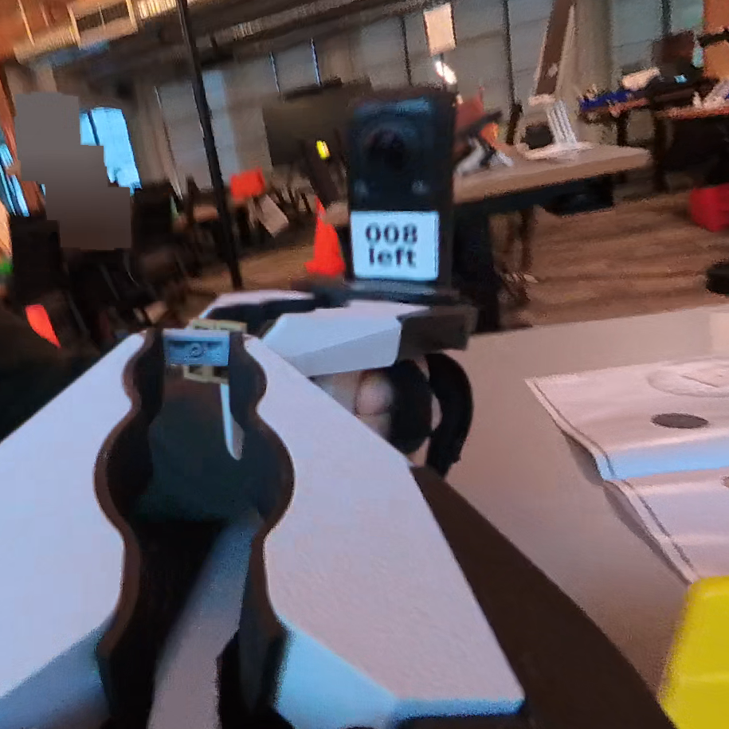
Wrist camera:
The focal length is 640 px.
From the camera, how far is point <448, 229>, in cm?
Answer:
30.4 centimeters
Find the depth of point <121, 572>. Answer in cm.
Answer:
7.1 centimeters
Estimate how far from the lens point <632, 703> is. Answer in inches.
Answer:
2.8 inches
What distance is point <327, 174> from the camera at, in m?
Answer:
2.258 meters
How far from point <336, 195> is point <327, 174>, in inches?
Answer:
4.8 inches
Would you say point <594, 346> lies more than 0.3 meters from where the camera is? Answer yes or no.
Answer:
Yes
